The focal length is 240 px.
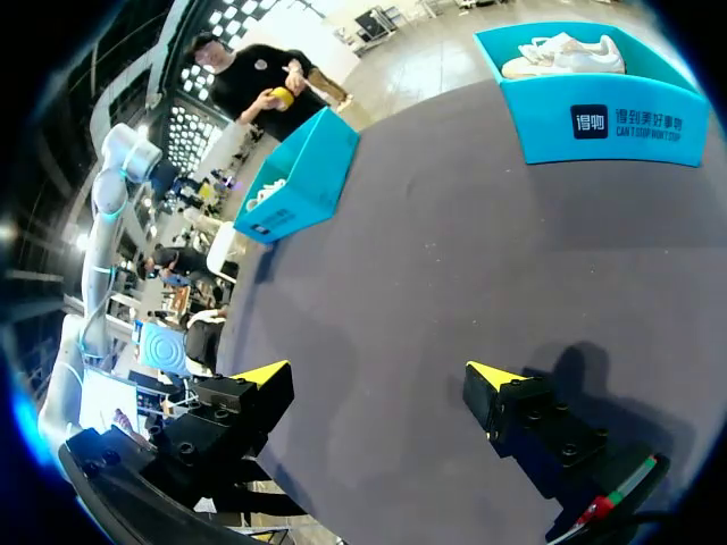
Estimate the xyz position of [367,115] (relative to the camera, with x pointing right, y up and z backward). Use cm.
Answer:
(-15.5, 212.9, -257.1)

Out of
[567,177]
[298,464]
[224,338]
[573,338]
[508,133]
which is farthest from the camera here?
[224,338]

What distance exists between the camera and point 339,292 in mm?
424

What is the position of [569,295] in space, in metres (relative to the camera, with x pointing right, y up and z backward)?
(0.206, -0.018, -0.198)

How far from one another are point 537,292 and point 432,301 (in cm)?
13.6

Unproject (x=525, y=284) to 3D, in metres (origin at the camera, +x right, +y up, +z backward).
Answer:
(0.166, -0.006, -0.236)

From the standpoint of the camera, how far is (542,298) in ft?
0.718

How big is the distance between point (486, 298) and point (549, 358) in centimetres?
10.4

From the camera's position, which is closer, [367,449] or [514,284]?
[514,284]

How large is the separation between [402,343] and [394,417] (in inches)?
4.02

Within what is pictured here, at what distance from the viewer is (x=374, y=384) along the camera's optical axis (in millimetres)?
314

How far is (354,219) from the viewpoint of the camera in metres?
0.470

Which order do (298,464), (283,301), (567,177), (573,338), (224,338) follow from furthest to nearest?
(224,338), (283,301), (298,464), (567,177), (573,338)

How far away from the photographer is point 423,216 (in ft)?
1.194

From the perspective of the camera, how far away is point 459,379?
0.810 feet

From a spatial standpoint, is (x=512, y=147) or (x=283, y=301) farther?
(x=283, y=301)

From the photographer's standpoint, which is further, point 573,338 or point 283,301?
point 283,301

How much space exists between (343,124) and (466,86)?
347 mm

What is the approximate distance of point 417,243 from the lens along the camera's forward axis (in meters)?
0.353

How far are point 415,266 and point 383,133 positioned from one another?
1.358ft

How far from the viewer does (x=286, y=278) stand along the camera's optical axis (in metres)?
0.567

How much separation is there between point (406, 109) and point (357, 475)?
804 millimetres

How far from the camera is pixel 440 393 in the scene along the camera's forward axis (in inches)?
10.02
